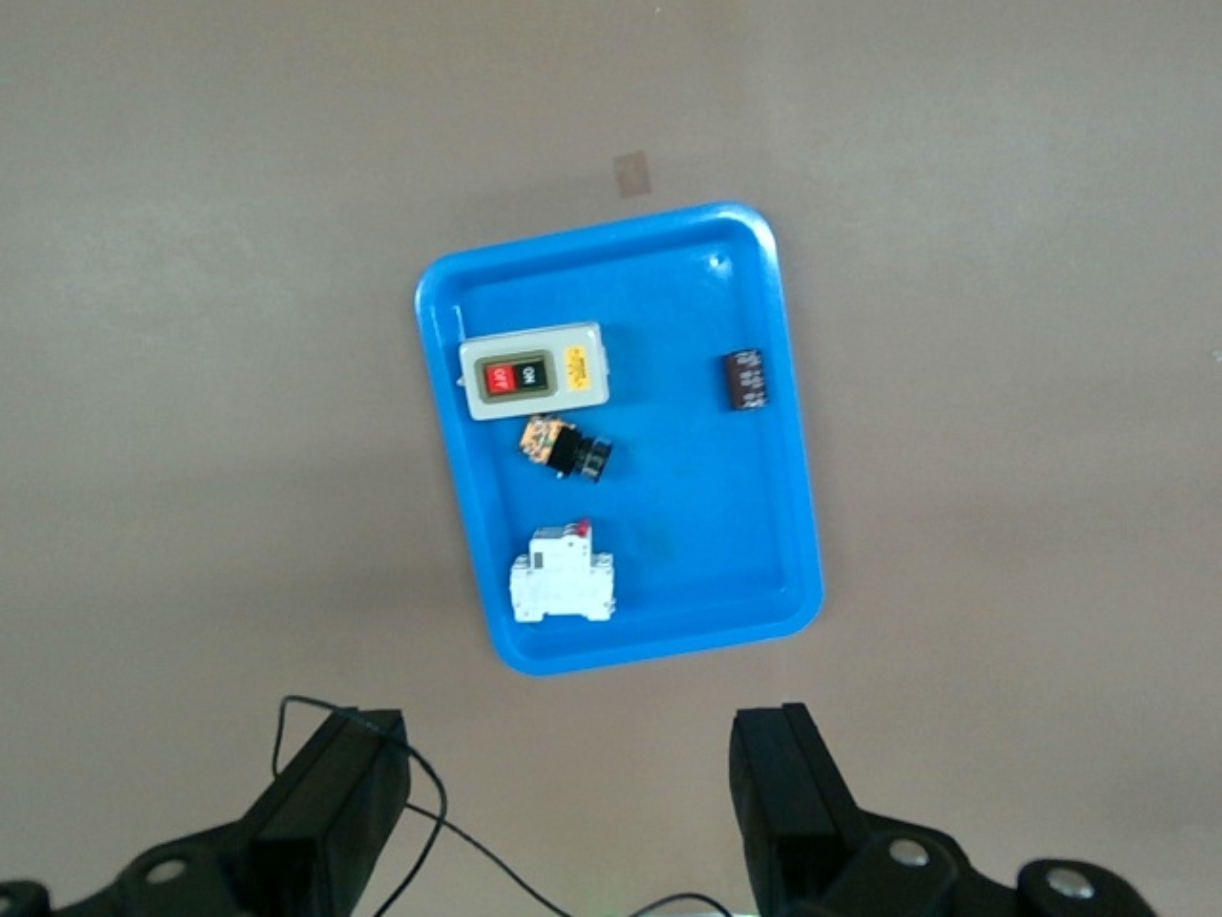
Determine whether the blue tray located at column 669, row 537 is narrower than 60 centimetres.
yes
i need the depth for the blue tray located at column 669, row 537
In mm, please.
597 millimetres
